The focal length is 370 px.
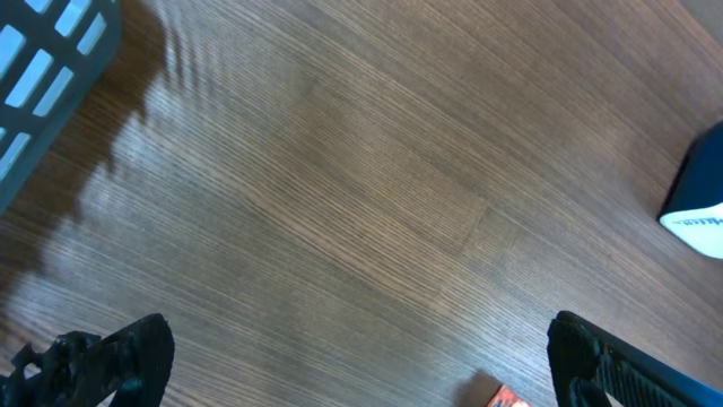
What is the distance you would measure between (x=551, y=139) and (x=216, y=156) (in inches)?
10.59

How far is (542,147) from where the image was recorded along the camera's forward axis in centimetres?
31.0

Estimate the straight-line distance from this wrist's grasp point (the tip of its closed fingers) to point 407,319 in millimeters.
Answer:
191

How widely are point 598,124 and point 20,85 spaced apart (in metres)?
0.40

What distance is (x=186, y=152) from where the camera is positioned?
0.781 feet

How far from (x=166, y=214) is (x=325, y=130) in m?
0.12

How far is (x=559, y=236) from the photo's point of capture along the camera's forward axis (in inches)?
12.30

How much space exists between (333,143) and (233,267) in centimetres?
11.0

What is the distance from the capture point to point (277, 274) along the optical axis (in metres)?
0.25

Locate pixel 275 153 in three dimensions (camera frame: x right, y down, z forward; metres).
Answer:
(-0.061, -0.035, 0.253)

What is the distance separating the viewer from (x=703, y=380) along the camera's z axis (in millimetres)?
353

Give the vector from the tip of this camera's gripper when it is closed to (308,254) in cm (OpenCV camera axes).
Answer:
(-3.7, 0.2, 16.2)

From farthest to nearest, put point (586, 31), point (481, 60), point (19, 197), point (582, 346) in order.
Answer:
1. point (586, 31)
2. point (481, 60)
3. point (19, 197)
4. point (582, 346)

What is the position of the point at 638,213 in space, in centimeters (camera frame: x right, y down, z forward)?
(25.5, 0.8, 33.6)

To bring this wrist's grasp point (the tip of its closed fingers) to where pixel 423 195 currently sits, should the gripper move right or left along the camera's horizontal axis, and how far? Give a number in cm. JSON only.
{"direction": "right", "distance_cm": 4.7}

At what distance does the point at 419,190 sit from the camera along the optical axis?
28.0 cm

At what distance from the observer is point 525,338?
30.2 cm

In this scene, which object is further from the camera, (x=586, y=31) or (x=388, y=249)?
(x=586, y=31)

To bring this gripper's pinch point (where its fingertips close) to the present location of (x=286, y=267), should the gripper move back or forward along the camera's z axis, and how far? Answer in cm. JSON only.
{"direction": "forward", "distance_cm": 15.8}

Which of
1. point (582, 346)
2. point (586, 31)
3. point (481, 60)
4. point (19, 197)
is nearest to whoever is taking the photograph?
point (582, 346)

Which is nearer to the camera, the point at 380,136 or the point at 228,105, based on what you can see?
the point at 228,105

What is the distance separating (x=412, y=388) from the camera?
276 millimetres

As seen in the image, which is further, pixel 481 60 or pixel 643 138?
pixel 643 138

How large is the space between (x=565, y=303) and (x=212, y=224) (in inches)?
11.46

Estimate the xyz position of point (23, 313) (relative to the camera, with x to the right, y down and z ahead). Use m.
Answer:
(-0.200, 0.064, 0.214)

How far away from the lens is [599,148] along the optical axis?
32.5 cm

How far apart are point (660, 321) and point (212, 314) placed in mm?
393
